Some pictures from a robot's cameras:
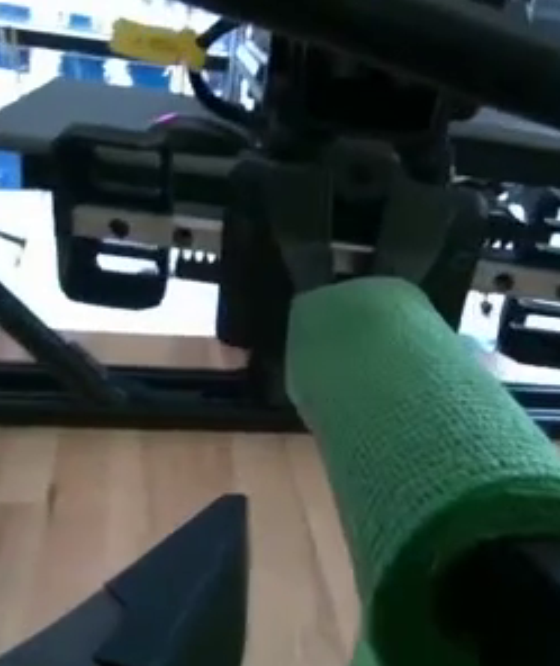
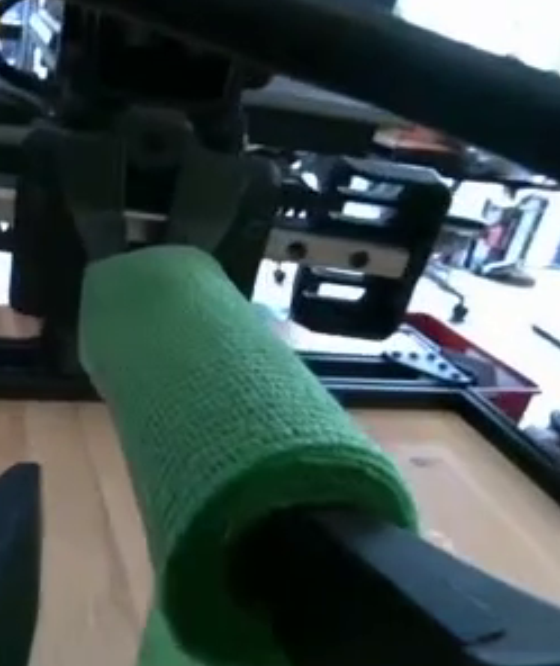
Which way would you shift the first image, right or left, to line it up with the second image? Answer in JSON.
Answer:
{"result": "left"}
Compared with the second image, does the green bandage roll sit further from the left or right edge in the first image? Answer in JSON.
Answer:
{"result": "left"}
